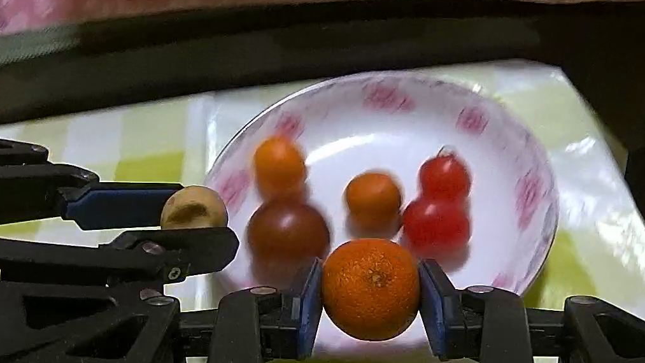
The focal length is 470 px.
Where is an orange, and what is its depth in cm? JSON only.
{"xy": [371, 298], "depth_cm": 12.6}
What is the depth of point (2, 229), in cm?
26.2
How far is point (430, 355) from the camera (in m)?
0.20
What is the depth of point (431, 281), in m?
0.12
